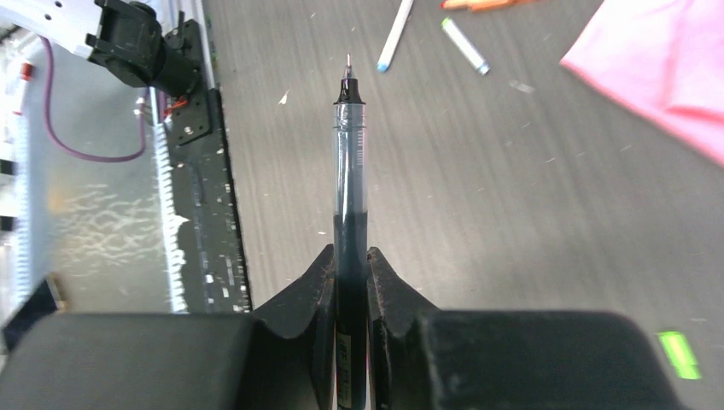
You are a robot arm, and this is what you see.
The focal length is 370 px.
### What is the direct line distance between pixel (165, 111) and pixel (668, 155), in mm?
636 mm.

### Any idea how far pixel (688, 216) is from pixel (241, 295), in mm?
478 mm.

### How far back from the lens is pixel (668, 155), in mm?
325 mm.

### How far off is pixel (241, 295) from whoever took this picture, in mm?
479 mm.

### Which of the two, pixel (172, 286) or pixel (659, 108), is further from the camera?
Pixel (172, 286).

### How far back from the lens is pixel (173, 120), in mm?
563 mm.

